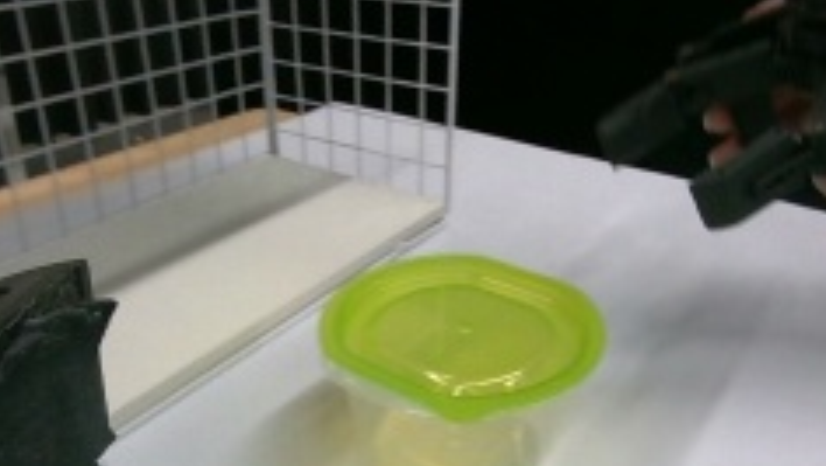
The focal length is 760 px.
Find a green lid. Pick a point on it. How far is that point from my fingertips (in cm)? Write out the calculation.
Where the fingertips would meet: pixel (467, 317), depth ≈ 11.4 cm
Green lid: pixel (456, 327), depth ≈ 30.1 cm
Forward = object depth - fingertip depth = 30.1 - 11.4 = 18.7 cm
Right of the fingertips ≈ 1.2 cm
Down from the fingertips ≈ 1.6 cm
Straight-line distance = √(forward² + right² + down²) = √(18.7² + 1.2² + 1.6²) = 18.8 cm
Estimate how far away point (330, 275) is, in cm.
41.8
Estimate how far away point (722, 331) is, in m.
0.399
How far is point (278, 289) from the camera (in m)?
0.401
